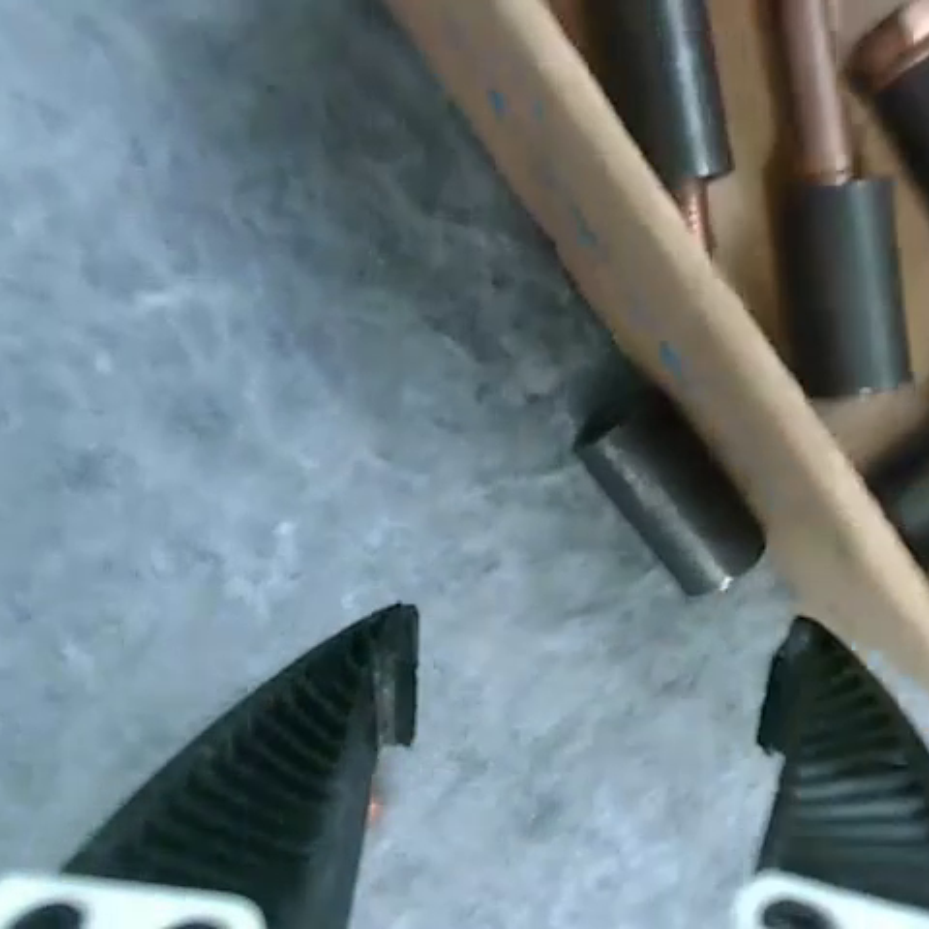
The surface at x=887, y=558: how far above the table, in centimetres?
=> It's 5.2 cm up.
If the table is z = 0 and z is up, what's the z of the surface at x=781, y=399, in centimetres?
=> It's 5.2 cm up.
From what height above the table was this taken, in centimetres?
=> The camera is at 15.5 cm.
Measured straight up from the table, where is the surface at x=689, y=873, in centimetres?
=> Its height is 0.0 cm.
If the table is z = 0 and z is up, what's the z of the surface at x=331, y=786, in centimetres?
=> It's 6.8 cm up.
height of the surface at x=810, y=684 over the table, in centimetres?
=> It's 5.0 cm up.
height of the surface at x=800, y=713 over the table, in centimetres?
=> It's 5.5 cm up.
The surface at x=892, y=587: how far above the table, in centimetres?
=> It's 5.0 cm up.
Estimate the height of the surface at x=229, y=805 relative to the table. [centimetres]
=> Its height is 7.3 cm.
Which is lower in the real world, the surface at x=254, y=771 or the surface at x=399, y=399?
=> It's the surface at x=399, y=399.
